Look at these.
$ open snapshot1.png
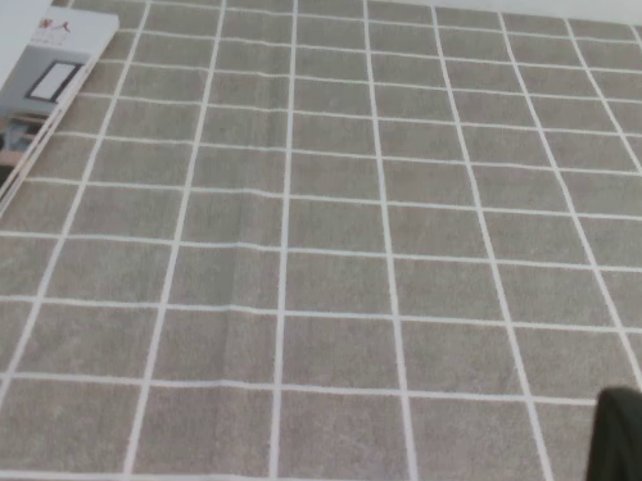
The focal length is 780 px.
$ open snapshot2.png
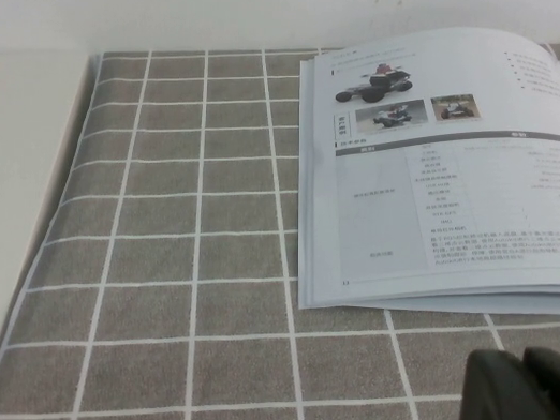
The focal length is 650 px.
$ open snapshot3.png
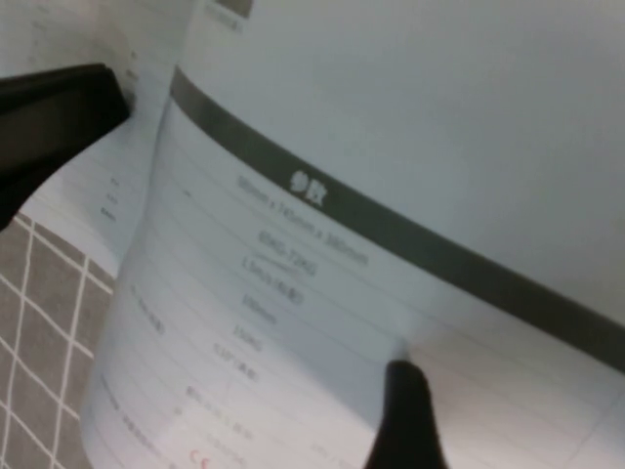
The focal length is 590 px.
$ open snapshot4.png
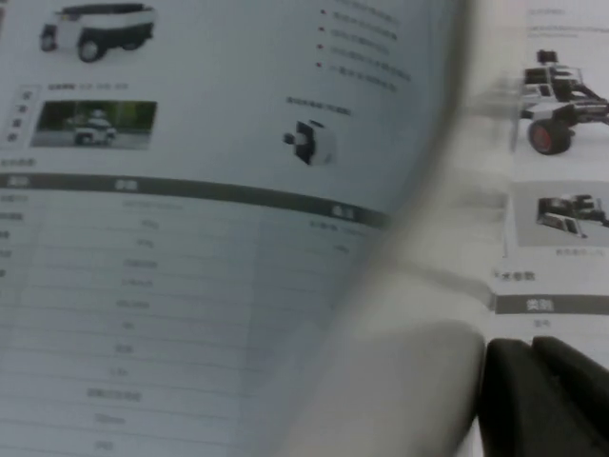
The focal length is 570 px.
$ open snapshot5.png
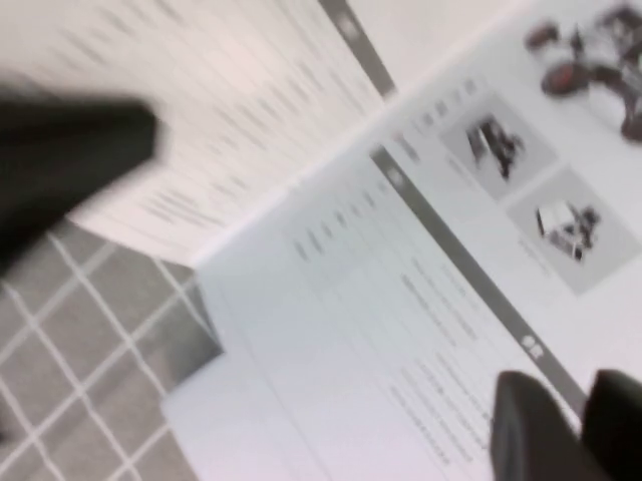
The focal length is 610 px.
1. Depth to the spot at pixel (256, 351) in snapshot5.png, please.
10.7 inches
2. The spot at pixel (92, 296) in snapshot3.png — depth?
11.6 inches
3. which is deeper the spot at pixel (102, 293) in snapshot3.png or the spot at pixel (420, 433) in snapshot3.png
the spot at pixel (102, 293) in snapshot3.png
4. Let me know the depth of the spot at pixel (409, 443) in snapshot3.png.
3.4 inches
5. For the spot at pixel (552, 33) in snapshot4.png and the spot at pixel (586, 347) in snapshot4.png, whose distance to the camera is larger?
the spot at pixel (552, 33) in snapshot4.png
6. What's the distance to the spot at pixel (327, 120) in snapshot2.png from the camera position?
18.6 inches
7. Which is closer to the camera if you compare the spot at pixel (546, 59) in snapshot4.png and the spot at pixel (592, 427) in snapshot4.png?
the spot at pixel (592, 427) in snapshot4.png
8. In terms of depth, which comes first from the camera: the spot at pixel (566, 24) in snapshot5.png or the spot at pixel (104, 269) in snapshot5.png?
the spot at pixel (566, 24) in snapshot5.png
